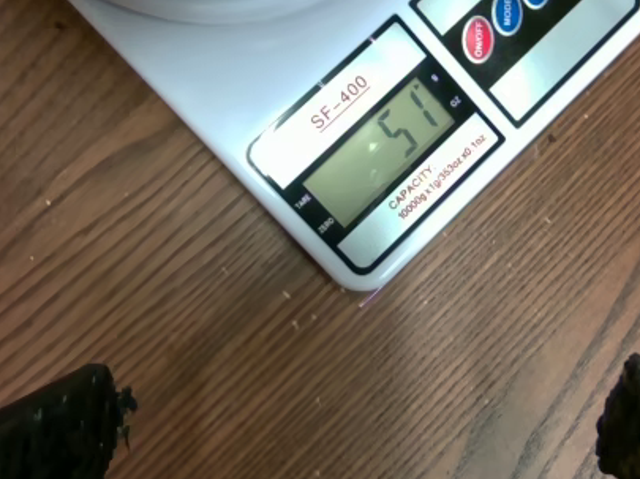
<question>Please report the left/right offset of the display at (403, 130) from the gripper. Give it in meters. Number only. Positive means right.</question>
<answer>+0.011</answer>
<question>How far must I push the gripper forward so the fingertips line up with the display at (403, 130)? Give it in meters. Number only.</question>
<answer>0.091</answer>
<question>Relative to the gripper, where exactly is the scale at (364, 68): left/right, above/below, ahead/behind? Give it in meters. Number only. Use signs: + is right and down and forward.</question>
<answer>-0.002, -0.041, +0.097</answer>
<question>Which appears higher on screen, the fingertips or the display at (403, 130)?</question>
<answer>the display at (403, 130)</answer>
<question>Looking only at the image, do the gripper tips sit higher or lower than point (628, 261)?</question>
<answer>lower</answer>
